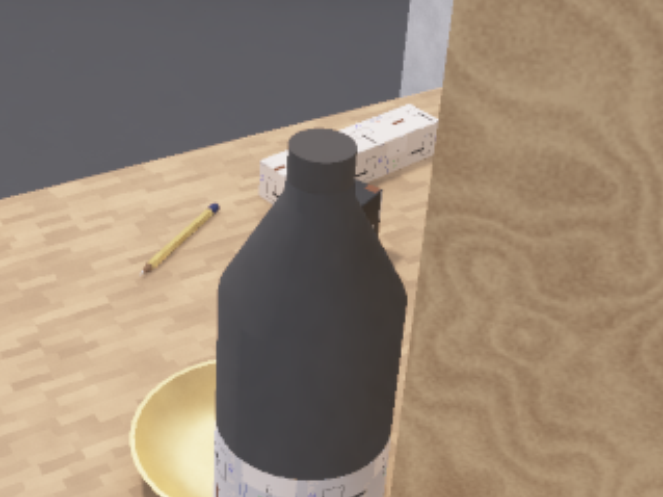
In terms of distance from the camera, does the bottle at (302, 425) exceed the surface at (370, 173)? (Y/N)
N
Find the distance between the surface at (92, 306) and the camera. No need to be exact. Say it as you would aloud.
nine hundred thirty-four millimetres
Given 840 millimetres, is the surface at (329, 171) nearer the camera than that? (Y/N)
Y
which one is more distant the surface at (165, 416) or the surface at (377, 69)
the surface at (377, 69)
900 millimetres — is the surface at (404, 473) closer than that to the camera? (Y/N)
Y
Tell me the distance from the viewpoint to the surface at (5, 55). No need to be exact. Say it as you would aloud.
two thousand eight hundred thirty-eight millimetres
